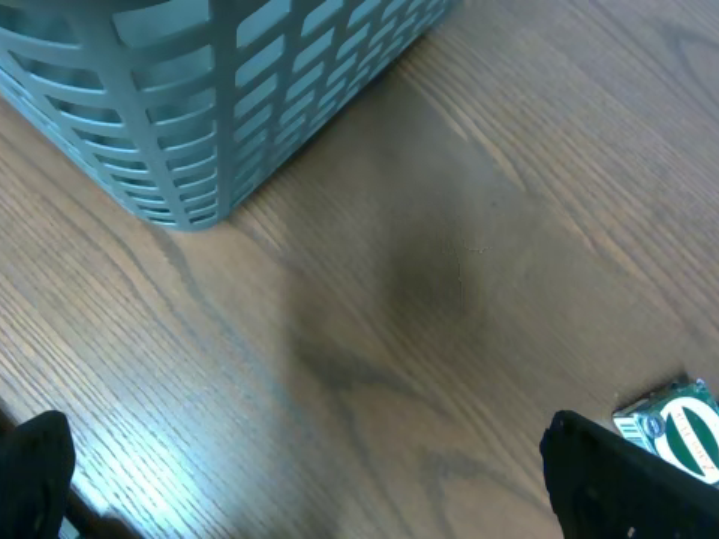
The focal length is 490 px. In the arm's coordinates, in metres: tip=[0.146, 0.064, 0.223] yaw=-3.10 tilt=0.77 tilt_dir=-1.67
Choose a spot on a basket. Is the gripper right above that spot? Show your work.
Basket: pixel (176, 90)
Where the gripper would land: (254, 429)
Gap right in the picture: about -0.038 m
Gap up in the picture: about 0.114 m
Picture right, in the arm's axes = (cos(yaw), sin(yaw)) = (cos(-3.10), sin(-3.10)) = (-0.999, -0.042)
Picture up, in the arm's axes = (-sin(yaw), cos(yaw)) = (0.042, -0.999)
Move = gap right * picture right + gap up * picture up = -0.038 * (-0.999, -0.042) + 0.114 * (0.042, -0.999) = (0.043, -0.112) m
Goal = tip + move = (0.146, 0.064) + (0.043, -0.112) = (0.189, -0.048) m
Distance to move = sqrt(0.043^2 + (-0.112)^2) = 0.120 m
Lined up (within 0.02 m)? 0.120 >= 0.02, so no
